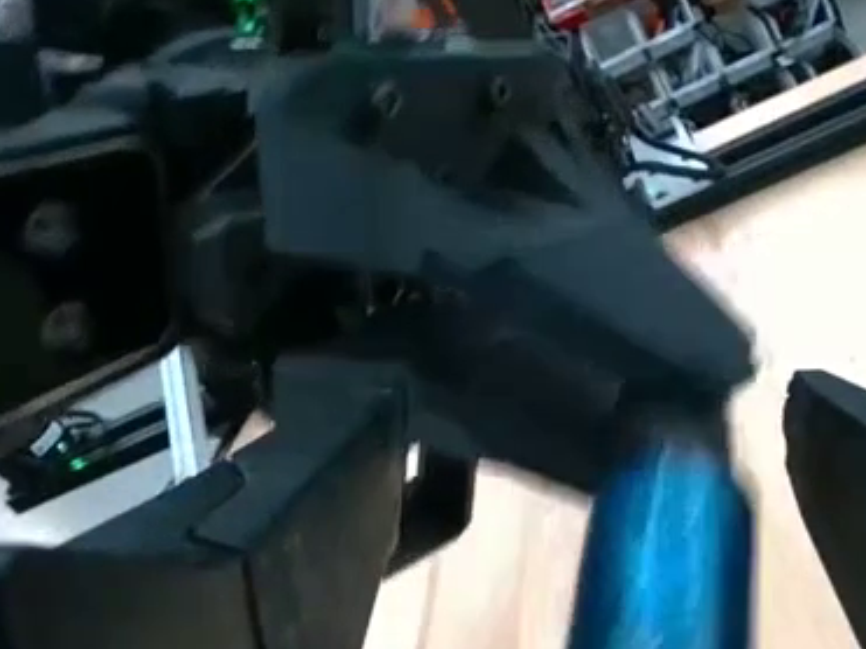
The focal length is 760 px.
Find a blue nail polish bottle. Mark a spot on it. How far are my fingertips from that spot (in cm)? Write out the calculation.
Where the fingertips would meet: pixel (591, 394), depth ~ 10.9 cm
Blue nail polish bottle: pixel (666, 545), depth ~ 8.2 cm
Ahead = object depth - fingertip depth = 8.2 - 10.9 = -2.7 cm
Right of the fingertips ~ 0.6 cm
Down from the fingertips ~ 1.2 cm
Distance = sqrt(ahead**2 + right**2 + down**2) = sqrt((-2.7)**2 + 0.6**2 + 1.2**2) = 3.0 cm
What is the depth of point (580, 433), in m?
0.113
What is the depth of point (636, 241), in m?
0.116
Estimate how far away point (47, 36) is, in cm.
16.3
